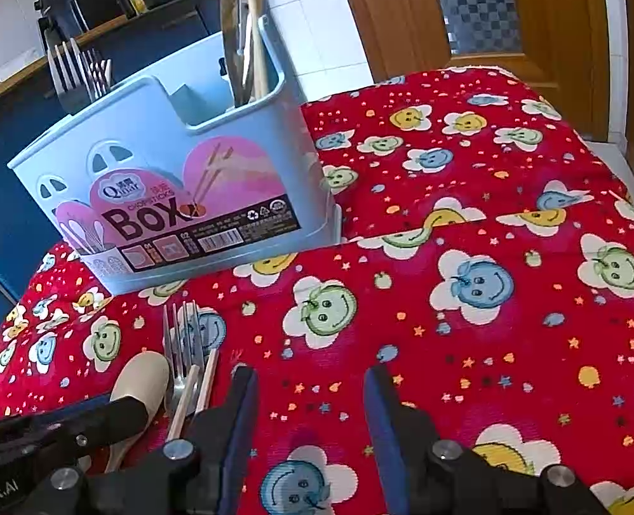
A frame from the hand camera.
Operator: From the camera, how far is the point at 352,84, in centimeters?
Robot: Its depth is about 137.1 cm.
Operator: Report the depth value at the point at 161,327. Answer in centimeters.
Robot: 21.5 cm or so.
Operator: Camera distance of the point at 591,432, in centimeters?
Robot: Roughly 10.1 cm from the viewpoint.
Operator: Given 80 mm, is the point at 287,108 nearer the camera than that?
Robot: Nope
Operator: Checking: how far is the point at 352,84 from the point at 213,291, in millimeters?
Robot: Just about 1349 mm.
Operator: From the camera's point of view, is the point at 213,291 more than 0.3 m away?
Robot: Nope
